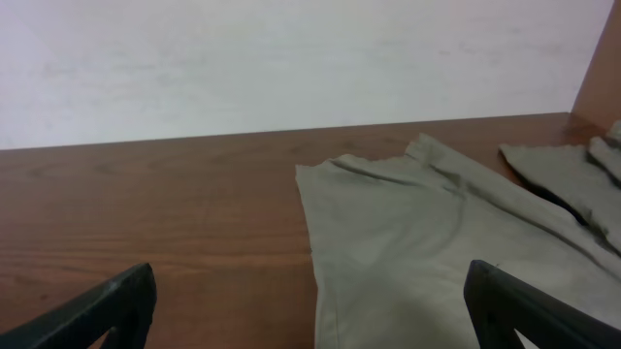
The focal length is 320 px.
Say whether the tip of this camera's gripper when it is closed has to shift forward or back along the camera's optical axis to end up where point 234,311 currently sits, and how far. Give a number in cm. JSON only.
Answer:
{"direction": "forward", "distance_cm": 18.5}

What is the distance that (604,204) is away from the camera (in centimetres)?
33.0

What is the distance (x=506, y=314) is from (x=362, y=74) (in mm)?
551

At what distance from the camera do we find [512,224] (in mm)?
320

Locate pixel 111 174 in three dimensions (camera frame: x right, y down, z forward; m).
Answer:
(-0.320, 0.001, 0.509)

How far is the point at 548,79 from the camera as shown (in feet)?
1.979

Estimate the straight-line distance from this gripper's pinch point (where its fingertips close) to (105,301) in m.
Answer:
0.052

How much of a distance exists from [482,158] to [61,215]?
61.3 cm

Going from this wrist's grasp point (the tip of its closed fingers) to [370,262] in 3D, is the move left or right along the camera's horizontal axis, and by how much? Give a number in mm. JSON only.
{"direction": "right", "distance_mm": 62}

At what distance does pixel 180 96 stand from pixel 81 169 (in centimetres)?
20.7

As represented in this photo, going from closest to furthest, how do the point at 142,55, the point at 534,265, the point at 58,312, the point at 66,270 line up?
the point at 58,312, the point at 534,265, the point at 66,270, the point at 142,55

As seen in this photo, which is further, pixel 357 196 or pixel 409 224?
pixel 357 196

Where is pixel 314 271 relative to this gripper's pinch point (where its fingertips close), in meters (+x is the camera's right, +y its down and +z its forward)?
(0.007, 0.062, 0.215)

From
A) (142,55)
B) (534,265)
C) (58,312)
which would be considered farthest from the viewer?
(142,55)

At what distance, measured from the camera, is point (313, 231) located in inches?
14.21

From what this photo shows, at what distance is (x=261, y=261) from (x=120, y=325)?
0.823 feet

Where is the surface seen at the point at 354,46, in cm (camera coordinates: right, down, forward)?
(8.3, -22.4, 55.4)

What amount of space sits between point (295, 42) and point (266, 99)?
0.378ft

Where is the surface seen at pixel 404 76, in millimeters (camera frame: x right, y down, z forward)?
(180, -181, 585)

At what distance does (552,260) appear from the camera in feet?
0.893

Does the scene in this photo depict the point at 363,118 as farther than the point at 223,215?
Yes

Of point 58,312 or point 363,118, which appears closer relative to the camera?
point 58,312

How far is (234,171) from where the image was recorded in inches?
19.45

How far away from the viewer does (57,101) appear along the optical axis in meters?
0.576

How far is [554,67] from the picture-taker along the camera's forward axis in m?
0.592

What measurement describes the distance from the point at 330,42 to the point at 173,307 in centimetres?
46.8

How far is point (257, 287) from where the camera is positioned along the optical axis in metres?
0.301
